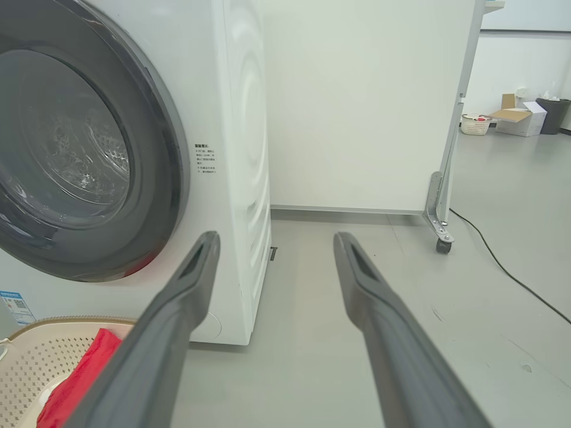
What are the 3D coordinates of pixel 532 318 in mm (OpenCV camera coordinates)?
(604, 257, 717)

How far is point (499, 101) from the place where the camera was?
2.910m

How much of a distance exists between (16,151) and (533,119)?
3535 mm

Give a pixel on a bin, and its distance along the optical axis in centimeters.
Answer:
[554, 113], 271.3 centimeters

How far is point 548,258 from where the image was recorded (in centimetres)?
94.4

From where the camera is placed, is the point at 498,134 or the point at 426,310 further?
the point at 498,134

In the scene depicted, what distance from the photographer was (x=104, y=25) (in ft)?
1.148

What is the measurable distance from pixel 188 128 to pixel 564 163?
7.663 ft

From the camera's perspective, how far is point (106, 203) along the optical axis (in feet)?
1.669

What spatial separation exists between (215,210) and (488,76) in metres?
3.322

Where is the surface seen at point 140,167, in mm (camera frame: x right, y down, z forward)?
(-219, -70, 428)

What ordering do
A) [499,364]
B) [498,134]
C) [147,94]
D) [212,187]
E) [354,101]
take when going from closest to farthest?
[147,94], [212,187], [499,364], [354,101], [498,134]

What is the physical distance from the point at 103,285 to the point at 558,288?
45.44 inches

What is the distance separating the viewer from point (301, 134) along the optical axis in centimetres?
104.7

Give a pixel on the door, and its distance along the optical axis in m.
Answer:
[158,178], 0.424 m

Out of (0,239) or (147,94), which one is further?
(0,239)

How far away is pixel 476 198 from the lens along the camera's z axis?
1380 millimetres

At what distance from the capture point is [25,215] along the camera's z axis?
502mm

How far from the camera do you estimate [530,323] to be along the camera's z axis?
27.67 inches
